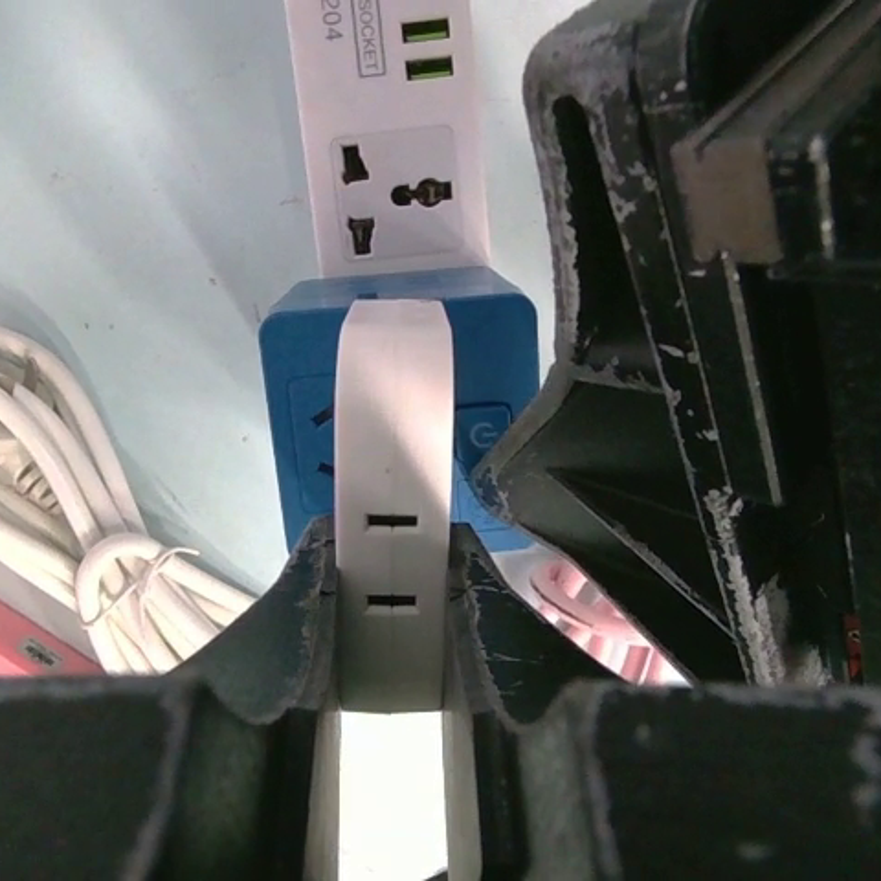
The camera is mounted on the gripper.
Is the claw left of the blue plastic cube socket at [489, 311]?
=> yes
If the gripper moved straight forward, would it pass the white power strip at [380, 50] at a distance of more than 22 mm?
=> yes
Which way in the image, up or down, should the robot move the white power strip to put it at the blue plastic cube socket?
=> down
